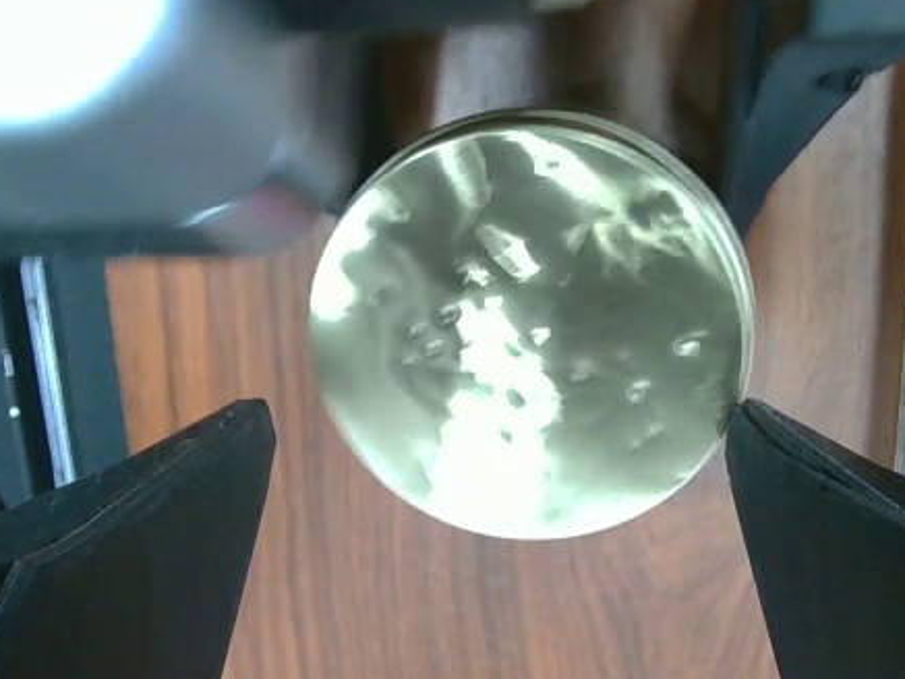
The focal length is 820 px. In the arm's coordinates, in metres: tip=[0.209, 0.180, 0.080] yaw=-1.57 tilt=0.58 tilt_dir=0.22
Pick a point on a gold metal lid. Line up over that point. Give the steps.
Gold metal lid: pixel (533, 305)
Where the gripper would land: (498, 404)
Error right in the picture ~ 0.006 m
Error up in the picture ~ 0.020 m
Picture right, in the arm's axes = (cos(yaw), sin(yaw)) = (cos(-1.57), sin(-1.57)) = (0.001, -1.000)
Picture up, in the arm's axes = (-sin(yaw), cos(yaw)) = (1.000, 0.001)
Move = error right * picture right + error up * picture up = 0.006 * (0.001, -1.000) + 0.020 * (1.000, 0.001) = (0.020, -0.006) m
Target = tip + move = (0.209, 0.180) + (0.020, -0.006) = (0.229, 0.174) m
Distance to move = sqrt(0.020**2 + (-0.006)**2) = 0.021 m
Lined up before moving (within 0.02 m)? 0.021 >= 0.02, so no
